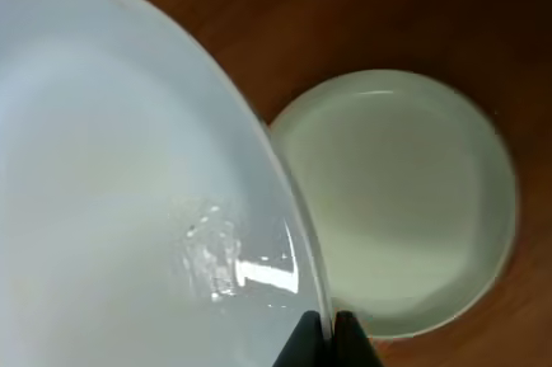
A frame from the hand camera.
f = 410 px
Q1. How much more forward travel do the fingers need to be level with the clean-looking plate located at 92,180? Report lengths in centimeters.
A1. 5.1 cm in the pointing direction.

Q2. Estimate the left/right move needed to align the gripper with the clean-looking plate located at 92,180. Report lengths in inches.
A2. Estimate: 3.1 in to the left.

